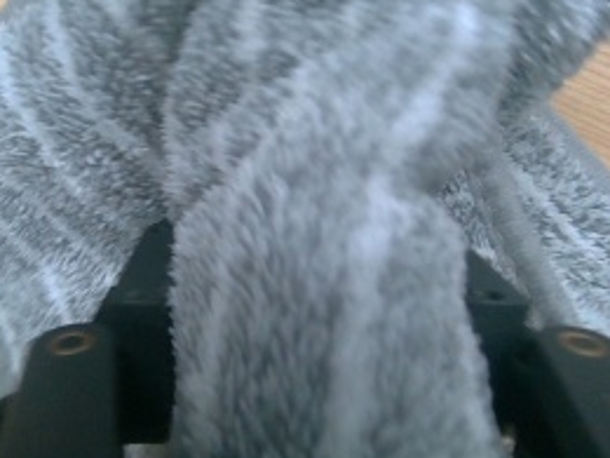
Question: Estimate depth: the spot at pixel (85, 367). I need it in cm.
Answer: 6.3

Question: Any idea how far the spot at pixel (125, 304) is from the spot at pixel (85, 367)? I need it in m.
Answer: 0.012

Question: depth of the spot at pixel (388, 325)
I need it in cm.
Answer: 6.6

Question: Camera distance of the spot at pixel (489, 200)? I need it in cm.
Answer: 10.3

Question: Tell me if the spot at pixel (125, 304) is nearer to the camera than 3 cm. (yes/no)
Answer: no

